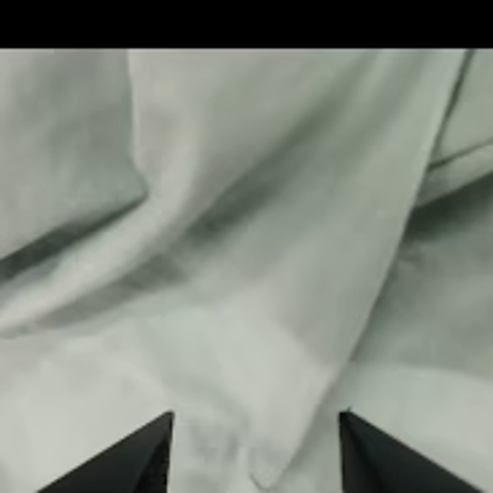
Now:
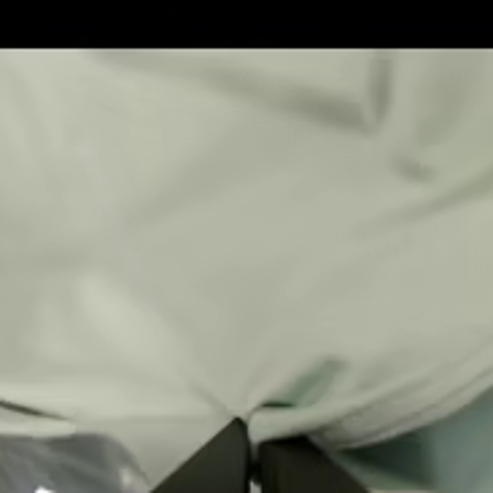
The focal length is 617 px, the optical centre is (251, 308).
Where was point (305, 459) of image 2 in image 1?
on the gripper
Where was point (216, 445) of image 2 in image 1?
on the gripper
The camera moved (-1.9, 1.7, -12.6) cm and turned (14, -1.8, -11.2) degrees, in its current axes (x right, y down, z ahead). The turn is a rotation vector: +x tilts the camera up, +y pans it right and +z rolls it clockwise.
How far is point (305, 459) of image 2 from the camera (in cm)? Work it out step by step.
Match in image 1: it moves with the camera, so can't triangulate
Estimated depth ≈ 15.4 cm
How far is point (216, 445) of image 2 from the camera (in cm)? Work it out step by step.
Match in image 1: it moves with the camera, so can't triangulate
Estimated depth ≈ 16.1 cm
